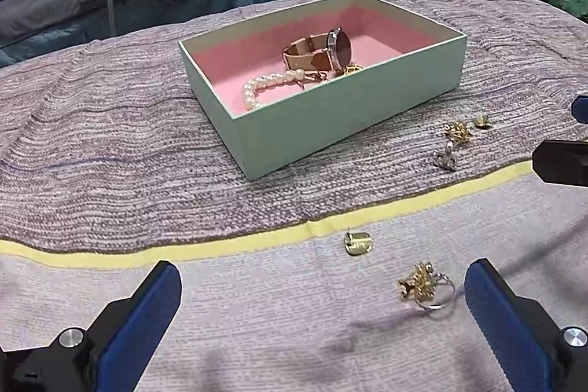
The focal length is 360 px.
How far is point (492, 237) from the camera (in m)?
0.172
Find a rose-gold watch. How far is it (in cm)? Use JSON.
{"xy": [326, 51], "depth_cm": 29.2}
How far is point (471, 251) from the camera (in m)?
0.168
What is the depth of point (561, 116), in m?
0.254
